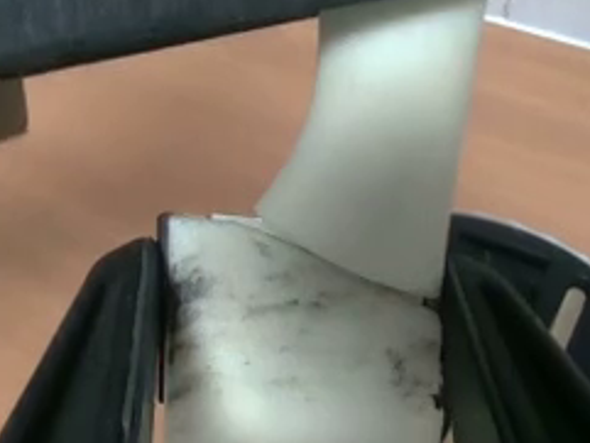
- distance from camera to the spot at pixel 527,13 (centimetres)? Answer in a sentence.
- The range from the camera to the spot at pixel 527,13 is 68.1 centimetres.
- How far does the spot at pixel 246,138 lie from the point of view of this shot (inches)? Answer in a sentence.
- The depth of the spot at pixel 246,138 is 25.9 inches.
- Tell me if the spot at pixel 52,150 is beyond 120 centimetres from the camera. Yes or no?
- No
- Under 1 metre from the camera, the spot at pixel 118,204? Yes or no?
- Yes
